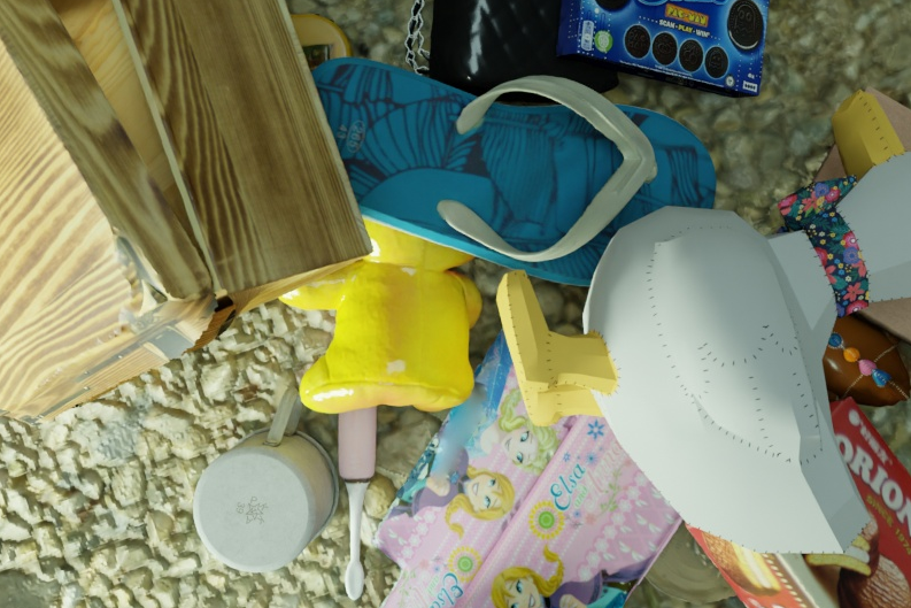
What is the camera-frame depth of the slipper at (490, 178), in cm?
61.6
